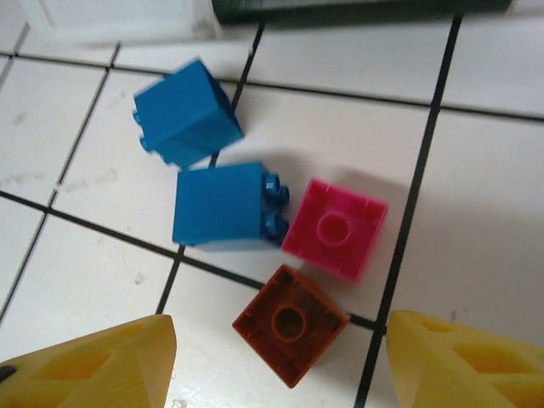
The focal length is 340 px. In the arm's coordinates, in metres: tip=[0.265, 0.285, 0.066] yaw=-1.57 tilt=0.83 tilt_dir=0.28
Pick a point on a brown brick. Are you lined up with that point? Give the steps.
Brown brick: at (291, 323)
Going straight down, the gripper lands at: (310, 327)
Error right in the image ≈ -0.008 m
Error up in the image ≈ 0.002 m
Image right, in the arm's axes = (cos(yaw), sin(yaw)) = (cos(-1.57), sin(-1.57)) = (0.001, -1.000)
Image up, in the arm's axes = (-sin(yaw), cos(yaw)) = (1.000, 0.001)
Move = error right × image right + error up × image up = -0.008 × (0.001, -1.000) + 0.002 × (1.000, 0.001) = (0.002, 0.008) m
Goal = tip + move = (0.265, 0.285) + (0.002, 0.008) = (0.267, 0.293) m
Distance to move = √(0.002² + 0.008²) = 0.008 m
Lined up (within 0.02 m)? 0.008 < 0.02, so yes
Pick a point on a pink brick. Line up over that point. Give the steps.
Pink brick: at (336, 230)
Going straight down, the gripper lands at: (310, 327)
Error right in the image ≈ 0.013 m
Error up in the image ≈ 0.036 m
Image right, in the arm's axes = (cos(yaw), sin(yaw)) = (cos(-1.57), sin(-1.57)) = (0.001, -1.000)
Image up, in the arm's axes = (-sin(yaw), cos(yaw)) = (1.000, 0.001)
Move = error right × image right + error up × image up = 0.013 × (0.001, -1.000) + 0.036 × (1.000, 0.001) = (0.036, -0.013) m
Goal = tip + move = (0.265, 0.285) + (0.036, -0.013) = (0.301, 0.272) m
Distance to move = √(0.036² + (-0.013)²) = 0.038 m
Lined up before moving (within 0.02 m)? 0.038 ≥ 0.02, so no
